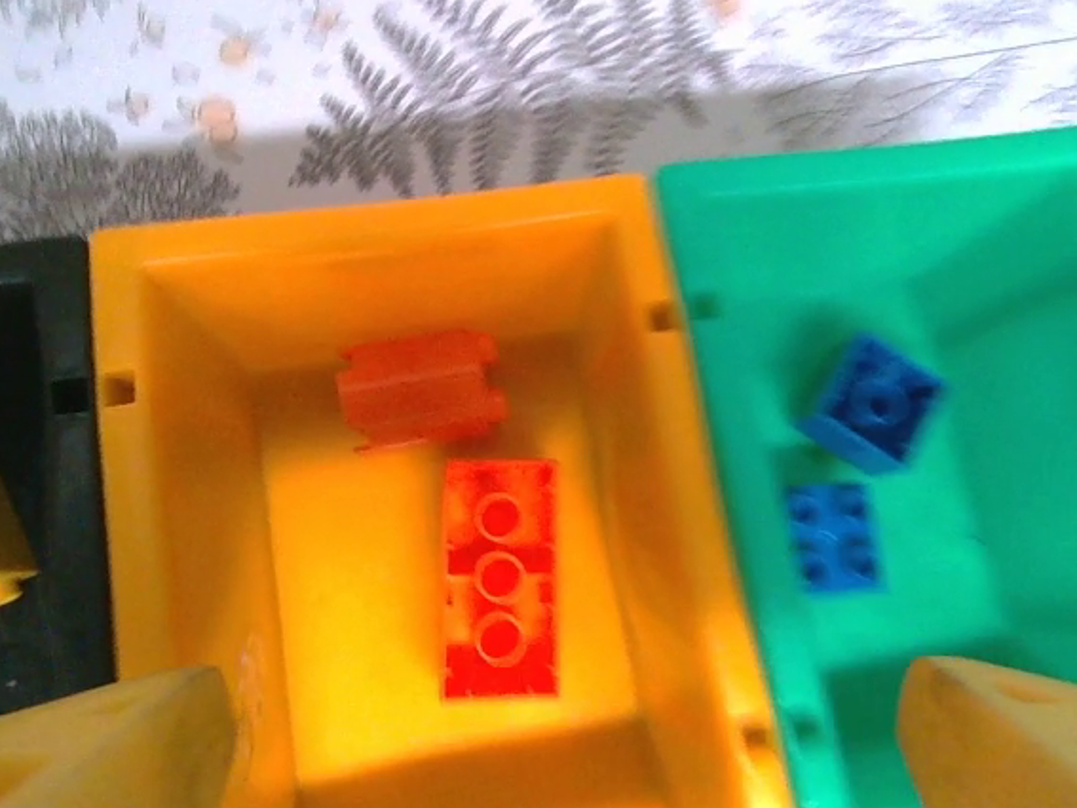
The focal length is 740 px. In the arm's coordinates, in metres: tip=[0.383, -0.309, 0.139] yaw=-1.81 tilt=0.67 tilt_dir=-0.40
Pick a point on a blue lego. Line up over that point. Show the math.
Blue lego: at (872, 409)
Spot straight below the gripper: (515, 638)
Offset right in the image: about 0.108 m
Offset up in the image: about 0.063 m
Image right, in the arm's axes = (cos(yaw), sin(yaw)) = (cos(-1.81), sin(-1.81)) = (-0.237, -0.972)
Image up, in the arm's axes = (-sin(yaw), cos(yaw)) = (0.972, -0.237)
Move = offset right * image right + offset up * image up = 0.108 * (-0.237, -0.972) + 0.063 * (0.972, -0.237) = (0.036, -0.120) m
Target = tip + move = (0.383, -0.309) + (0.036, -0.120) = (0.419, -0.429) m
Length of the move = sqrt(0.036^2 + (-0.120)^2) = 0.125 m
Lined up already (within 0.02 m)? 0.125 >= 0.02, so no
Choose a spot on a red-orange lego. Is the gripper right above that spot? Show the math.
Red-orange lego: at (500, 514)
Spot straight below the gripper: (515, 638)
Offset right in the image: about -0.004 m
Offset up in the image: about 0.032 m
Image right, in the arm's axes = (cos(yaw), sin(yaw)) = (cos(-1.81), sin(-1.81)) = (-0.237, -0.972)
Image up, in the arm's axes = (-sin(yaw), cos(yaw)) = (0.972, -0.237)
Move = offset right * image right + offset up * image up = -0.004 * (-0.237, -0.972) + 0.032 * (0.972, -0.237) = (0.032, -0.004) m
Target = tip + move = (0.383, -0.309) + (0.032, -0.004) = (0.415, -0.313) m
Length of the move = sqrt(0.032^2 + (-0.004)^2) = 0.032 m
Lined up (within 0.02 m)? 0.032 >= 0.02, so no
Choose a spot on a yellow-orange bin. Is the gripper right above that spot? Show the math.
Yellow-orange bin: at (276, 561)
Spot straight below the gripper: (515, 638)
Offset right in the image: about -0.068 m
Offset up in the image: about 0.021 m
Image right, in the arm's axes = (cos(yaw), sin(yaw)) = (cos(-1.81), sin(-1.81)) = (-0.237, -0.972)
Image up, in the arm's axes = (-sin(yaw), cos(yaw)) = (0.972, -0.237)
Move = offset right * image right + offset up * image up = -0.068 * (-0.237, -0.972) + 0.021 * (0.972, -0.237) = (0.037, 0.061) m
Target = tip + move = (0.383, -0.309) + (0.037, 0.061) = (0.420, -0.248) m
Length of the move = sqrt(0.037^2 + 0.061^2) = 0.071 m
Lined up (within 0.02 m)? 0.071 >= 0.02, so no
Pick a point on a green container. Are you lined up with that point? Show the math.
Green container: at (986, 253)
Spot straight below the gripper: (515, 638)
Offset right in the image: about 0.138 m
Offset up in the image: about 0.106 m
Image right, in the arm's axes = (cos(yaw), sin(yaw)) = (cos(-1.81), sin(-1.81)) = (-0.237, -0.972)
Image up, in the arm's axes = (-sin(yaw), cos(yaw)) = (0.972, -0.237)
Move = offset right * image right + offset up * image up = 0.138 * (-0.237, -0.972) + 0.106 * (0.972, -0.237) = (0.070, -0.159) m
Target = tip + move = (0.383, -0.309) + (0.070, -0.159) = (0.453, -0.468) m
Length of the move = sqrt(0.070^2 + (-0.159)^2) = 0.174 m
Lined up (within 0.02 m)? 0.174 >= 0.02, so no
